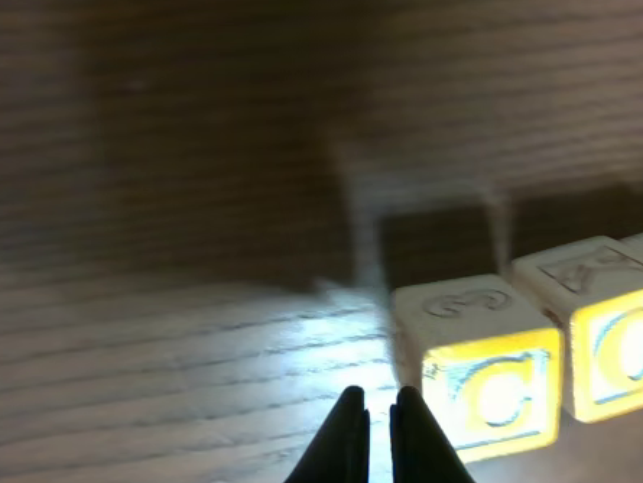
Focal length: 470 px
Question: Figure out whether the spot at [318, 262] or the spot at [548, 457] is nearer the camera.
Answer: The spot at [318, 262]

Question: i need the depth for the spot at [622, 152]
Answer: Roughly 11.3 cm

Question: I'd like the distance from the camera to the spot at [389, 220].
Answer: Roughly 11.4 cm

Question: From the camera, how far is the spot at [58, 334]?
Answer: Roughly 11.6 cm

